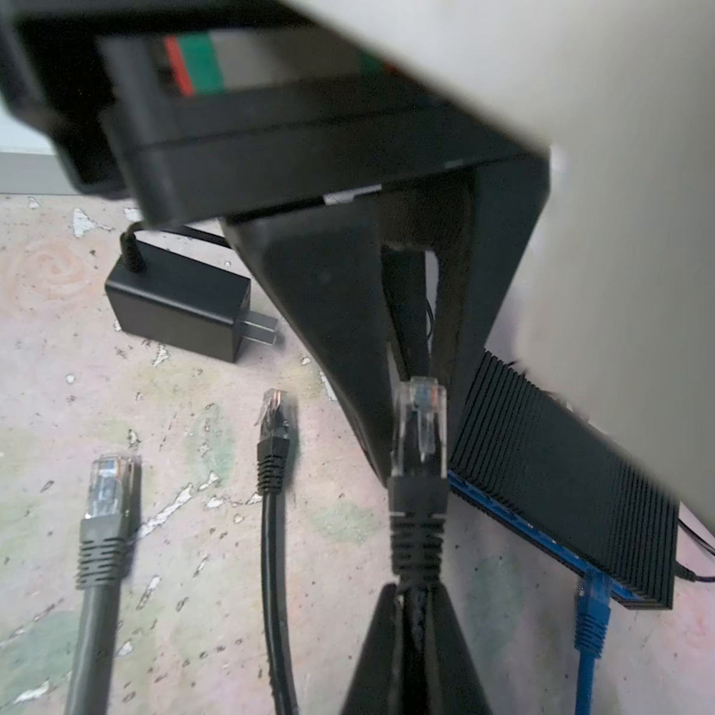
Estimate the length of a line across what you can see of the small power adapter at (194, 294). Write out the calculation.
Actual span ≈ 4.0 cm
Edges: (171, 346), (208, 264)
Apparent span = √((208 - 171)² + (346 - 264)²) = 90 px
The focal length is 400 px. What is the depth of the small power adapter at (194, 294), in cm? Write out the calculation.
Depth = focal length · actual span / apparent span = 400 · 4.0 / 90 = 17.8 cm
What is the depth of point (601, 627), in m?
0.192
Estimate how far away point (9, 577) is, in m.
0.138
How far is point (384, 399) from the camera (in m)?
0.091
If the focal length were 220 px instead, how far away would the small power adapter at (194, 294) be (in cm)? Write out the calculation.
Depth = focal length · actual span / apparent span = 220 · 4.0 / 90 = 9.8 cm
